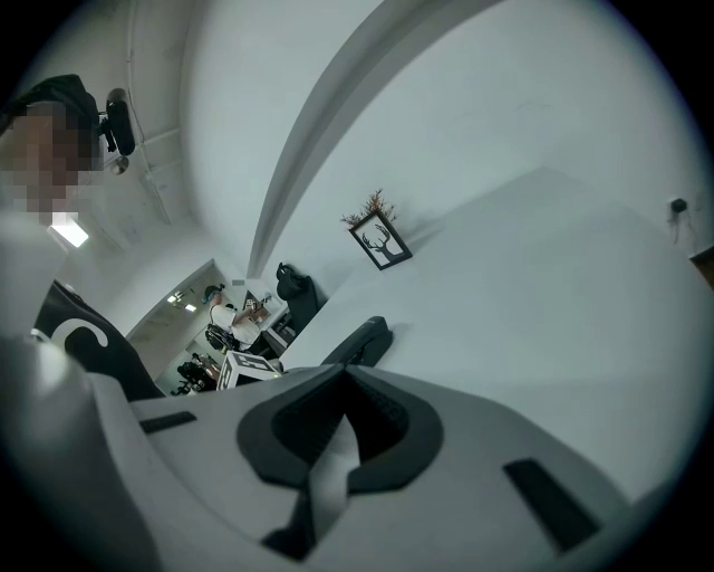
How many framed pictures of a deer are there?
There is one framed deer picture.
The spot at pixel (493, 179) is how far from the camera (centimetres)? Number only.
44.4
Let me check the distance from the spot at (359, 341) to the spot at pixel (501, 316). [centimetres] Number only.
20.9
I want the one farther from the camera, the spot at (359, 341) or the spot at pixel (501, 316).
spot at (359, 341)
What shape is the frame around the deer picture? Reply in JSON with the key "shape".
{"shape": "rectangle"}
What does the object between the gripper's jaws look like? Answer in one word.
Knife
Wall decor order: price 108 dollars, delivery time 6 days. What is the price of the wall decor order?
108 dollars
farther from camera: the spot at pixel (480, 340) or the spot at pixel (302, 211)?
spot at pixel (302, 211)
